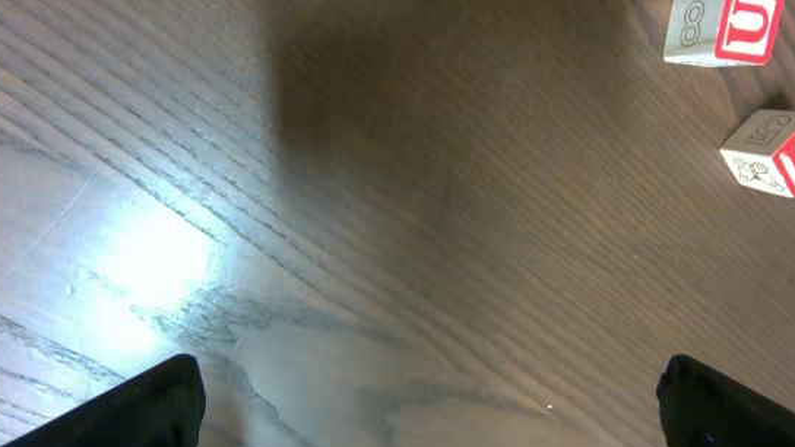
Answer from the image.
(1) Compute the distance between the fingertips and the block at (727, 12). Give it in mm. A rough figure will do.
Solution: 198 millimetres
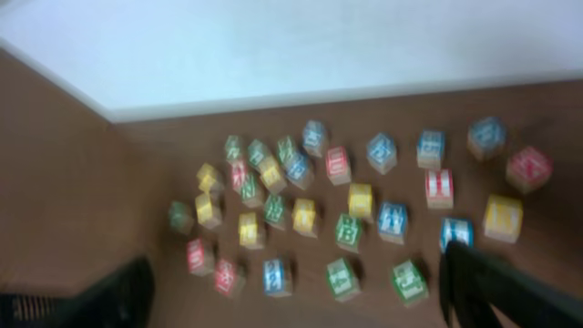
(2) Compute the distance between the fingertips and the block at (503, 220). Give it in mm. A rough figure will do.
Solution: 320 millimetres
